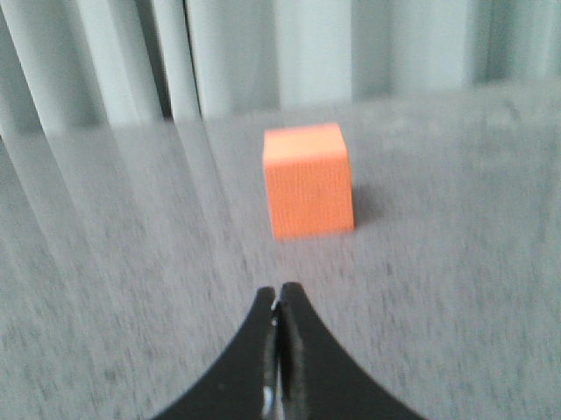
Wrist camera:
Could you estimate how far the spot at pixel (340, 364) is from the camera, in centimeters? Somewhere near 8 centimeters.
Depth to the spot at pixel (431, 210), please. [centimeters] 33 centimeters.
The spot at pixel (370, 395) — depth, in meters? 0.07 meters or so.
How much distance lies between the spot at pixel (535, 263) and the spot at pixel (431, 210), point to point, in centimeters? I get 9 centimeters.
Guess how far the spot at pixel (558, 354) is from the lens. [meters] Depth: 0.20 meters.
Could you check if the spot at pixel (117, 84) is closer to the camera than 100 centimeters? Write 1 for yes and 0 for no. 1
